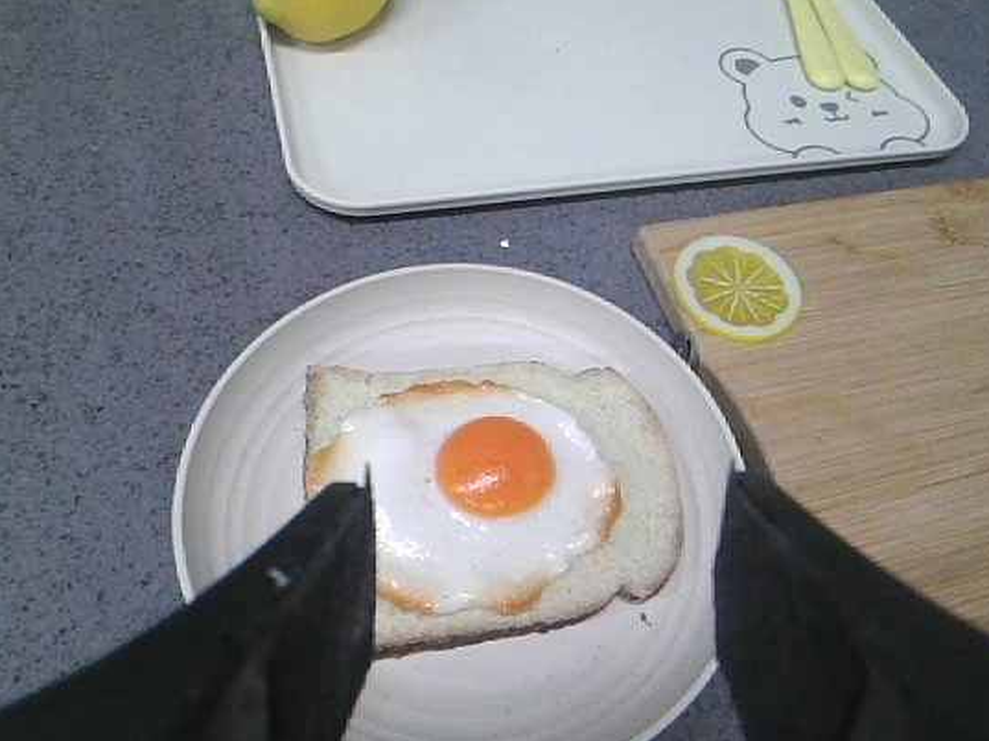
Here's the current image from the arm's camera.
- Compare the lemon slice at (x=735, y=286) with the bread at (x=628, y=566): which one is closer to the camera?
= bread
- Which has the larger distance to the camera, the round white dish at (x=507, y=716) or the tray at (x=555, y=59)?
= tray
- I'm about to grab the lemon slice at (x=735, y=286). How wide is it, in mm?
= 58
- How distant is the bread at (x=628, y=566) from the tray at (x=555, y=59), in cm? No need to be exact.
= 30
